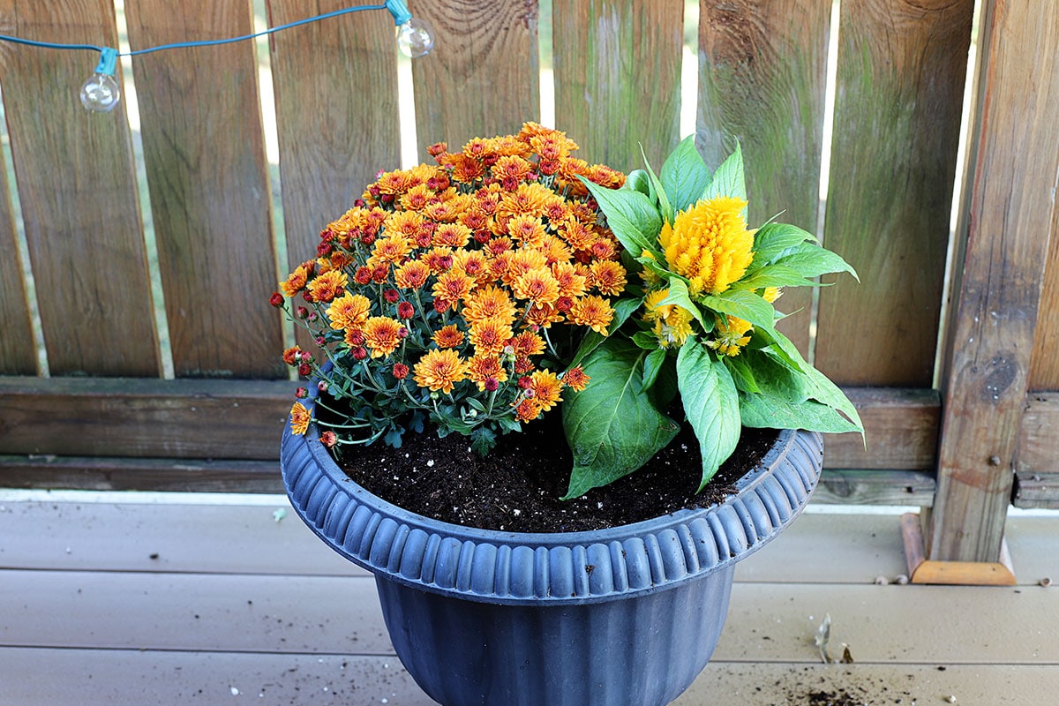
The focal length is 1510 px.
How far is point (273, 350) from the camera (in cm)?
156.1
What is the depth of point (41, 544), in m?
1.604
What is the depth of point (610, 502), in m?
1.089
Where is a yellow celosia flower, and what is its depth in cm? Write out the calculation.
Pixel: (709, 244)
Opposite edges: (692, 295), (730, 196)
Size in the image = √((730 - 692)² + (295 - 196)²) = 106 px
Physical size ≈ 7.4 cm
Distance = focal length · physical size / size in the image = 1510 · 7.4 / 106 = 105.4 cm
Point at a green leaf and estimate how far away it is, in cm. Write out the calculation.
Pixel: (613, 419)
Opposite edges: (600, 484), (626, 341)
Size in the image = √((626 - 600)² + (484 - 341)²) = 145 px
Physical size ≈ 10.7 cm
Distance = focal length · physical size / size in the image = 1510 · 10.7 / 145 = 111.4 cm
